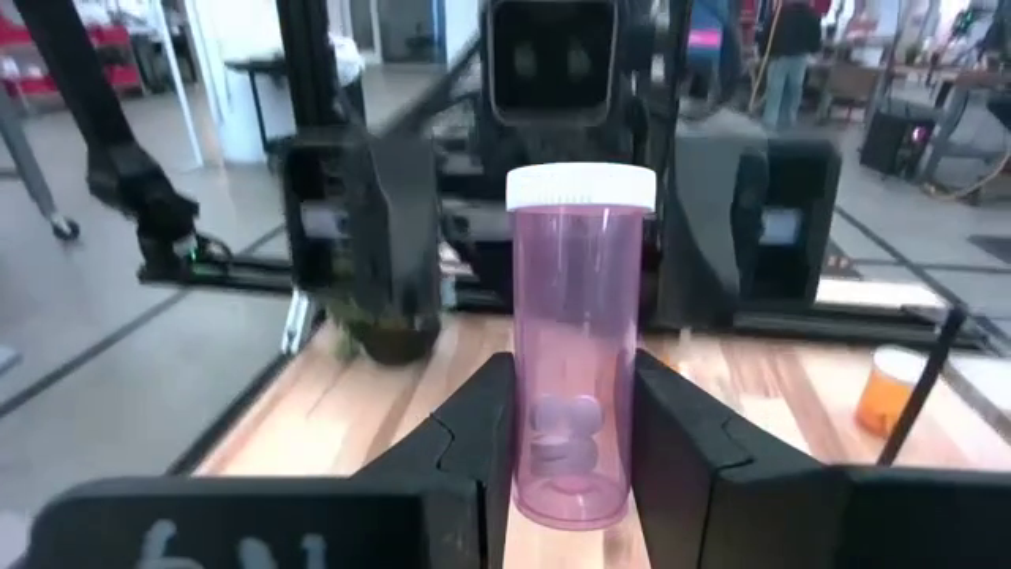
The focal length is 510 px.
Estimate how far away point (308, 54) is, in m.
0.508
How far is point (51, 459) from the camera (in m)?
1.464
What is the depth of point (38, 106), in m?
3.804
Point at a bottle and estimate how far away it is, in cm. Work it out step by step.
Pixel: (577, 356)
Opposite edges: (581, 204), (581, 530)
Span in the image = 530 − 204 = 326 px
Real span ≈ 5.8 cm
Distance from the camera = focal length × real span / span in the image = 510 × 5.8 / 326 = 9.1 cm
